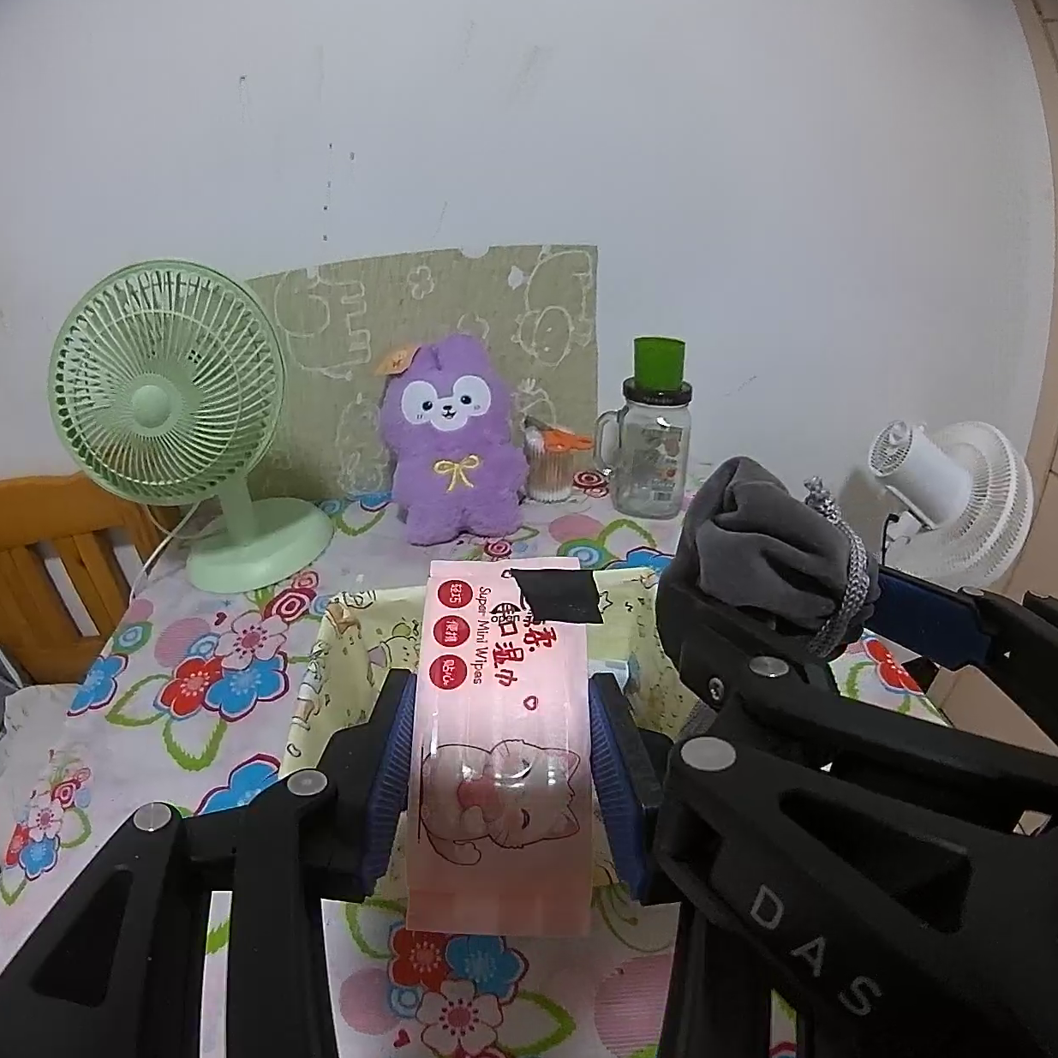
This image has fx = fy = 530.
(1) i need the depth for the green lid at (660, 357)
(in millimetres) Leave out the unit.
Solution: 464
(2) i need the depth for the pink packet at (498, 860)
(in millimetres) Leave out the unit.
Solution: 95
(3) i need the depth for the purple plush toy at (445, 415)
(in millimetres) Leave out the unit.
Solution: 507
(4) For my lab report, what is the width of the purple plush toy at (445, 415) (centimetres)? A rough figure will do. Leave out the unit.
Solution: 12
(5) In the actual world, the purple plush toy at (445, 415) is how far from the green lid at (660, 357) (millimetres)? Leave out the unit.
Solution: 216
